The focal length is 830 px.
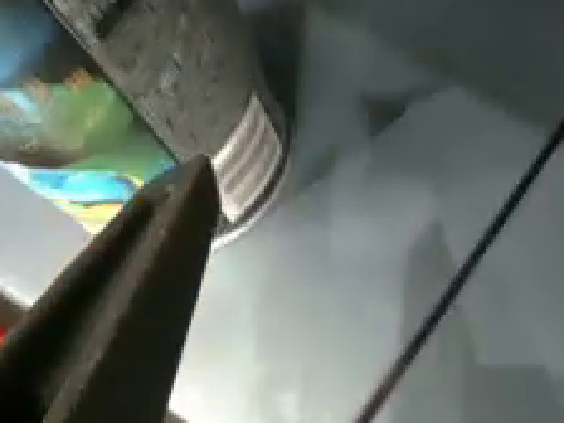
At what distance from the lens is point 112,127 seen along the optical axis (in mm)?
165

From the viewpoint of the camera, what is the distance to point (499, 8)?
258 millimetres

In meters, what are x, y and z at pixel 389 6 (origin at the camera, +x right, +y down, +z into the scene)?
(0.035, -0.067, 0.266)

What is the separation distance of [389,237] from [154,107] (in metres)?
0.09

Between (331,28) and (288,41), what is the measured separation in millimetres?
14

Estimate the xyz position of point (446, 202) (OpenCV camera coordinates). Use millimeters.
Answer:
(49, -3, 240)

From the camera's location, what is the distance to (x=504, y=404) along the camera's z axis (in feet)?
0.71

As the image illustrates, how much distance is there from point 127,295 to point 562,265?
0.16 m

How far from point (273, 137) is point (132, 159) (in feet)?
0.18

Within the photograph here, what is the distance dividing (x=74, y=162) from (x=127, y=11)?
40 mm

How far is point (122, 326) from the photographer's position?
92mm

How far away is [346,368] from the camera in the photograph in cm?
23.0

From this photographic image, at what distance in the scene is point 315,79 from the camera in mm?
262

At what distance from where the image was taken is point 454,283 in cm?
23.1

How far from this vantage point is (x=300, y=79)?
263 mm

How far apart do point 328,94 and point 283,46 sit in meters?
0.02

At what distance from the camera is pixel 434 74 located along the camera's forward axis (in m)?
0.26

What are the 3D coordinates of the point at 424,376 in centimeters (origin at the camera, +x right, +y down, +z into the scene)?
(3.9, 4.6, 22.4)
